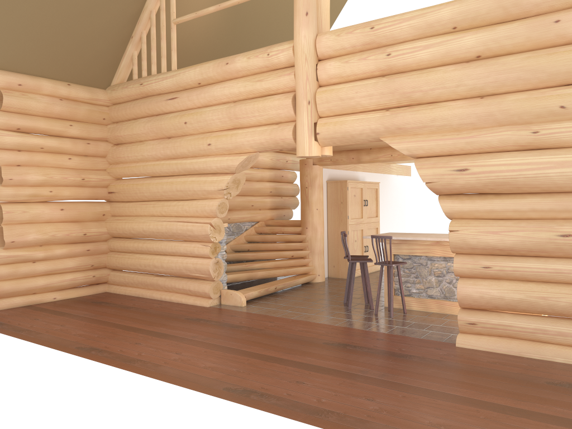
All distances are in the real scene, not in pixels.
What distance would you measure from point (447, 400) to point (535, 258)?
2.30 m

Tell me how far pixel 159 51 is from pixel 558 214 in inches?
345

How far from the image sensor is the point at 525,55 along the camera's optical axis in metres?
5.94

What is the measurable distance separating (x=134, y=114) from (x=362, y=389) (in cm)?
766

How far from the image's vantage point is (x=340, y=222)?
12167 millimetres

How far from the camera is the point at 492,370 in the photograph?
544 cm

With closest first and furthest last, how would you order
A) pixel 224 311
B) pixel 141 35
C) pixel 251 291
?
1. pixel 224 311
2. pixel 251 291
3. pixel 141 35

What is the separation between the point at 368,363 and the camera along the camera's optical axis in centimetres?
572

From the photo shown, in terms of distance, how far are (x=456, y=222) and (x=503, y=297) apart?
1.09 metres

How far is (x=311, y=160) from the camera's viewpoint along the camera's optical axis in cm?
1159

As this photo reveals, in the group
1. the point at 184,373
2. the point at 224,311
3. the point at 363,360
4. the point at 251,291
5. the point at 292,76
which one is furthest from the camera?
the point at 251,291

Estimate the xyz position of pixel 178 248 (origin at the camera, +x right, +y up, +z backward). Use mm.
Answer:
(-2064, -649, -9507)

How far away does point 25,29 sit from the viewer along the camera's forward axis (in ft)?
29.0

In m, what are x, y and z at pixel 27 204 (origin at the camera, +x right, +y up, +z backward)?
(-4.97, 0.19, -9.52)

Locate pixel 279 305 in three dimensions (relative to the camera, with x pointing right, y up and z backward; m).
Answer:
(-0.12, -1.67, -9.10)

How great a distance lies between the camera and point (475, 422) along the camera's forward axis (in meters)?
4.18

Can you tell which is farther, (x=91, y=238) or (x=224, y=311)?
(x=91, y=238)

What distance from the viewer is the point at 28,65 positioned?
931cm

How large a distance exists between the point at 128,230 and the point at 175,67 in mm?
3434

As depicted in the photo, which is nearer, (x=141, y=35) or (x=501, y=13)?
(x=501, y=13)

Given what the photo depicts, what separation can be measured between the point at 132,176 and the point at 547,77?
313 inches

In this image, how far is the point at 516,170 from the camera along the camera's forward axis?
19.4 feet
